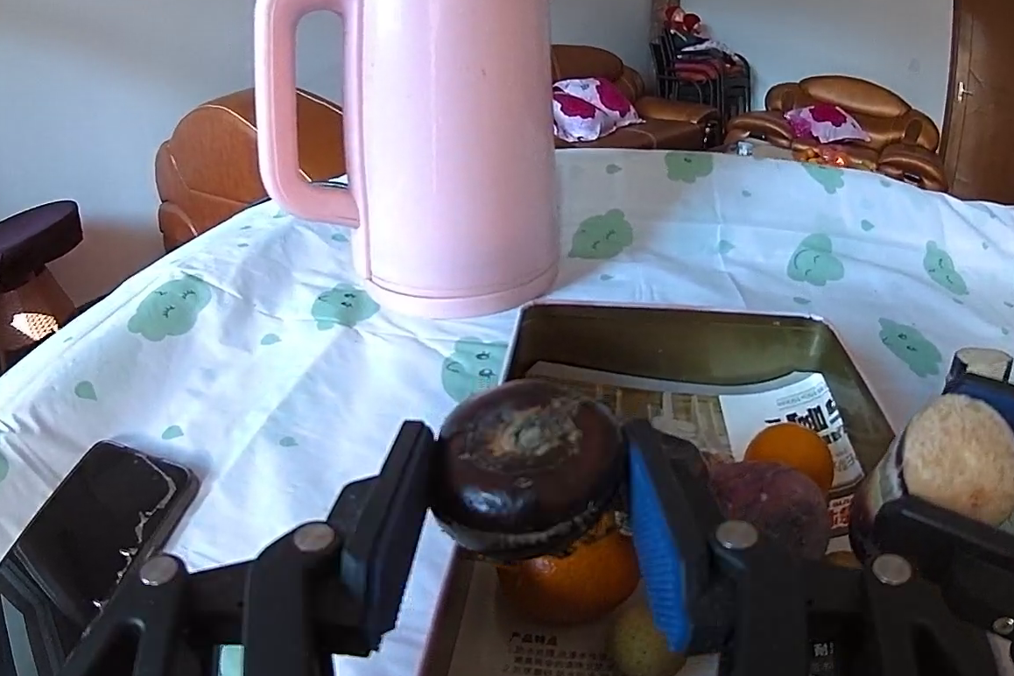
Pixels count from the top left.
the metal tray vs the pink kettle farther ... the pink kettle
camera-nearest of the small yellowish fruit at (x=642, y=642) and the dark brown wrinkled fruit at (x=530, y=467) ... the dark brown wrinkled fruit
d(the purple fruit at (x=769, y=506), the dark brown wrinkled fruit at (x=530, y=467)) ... 8cm
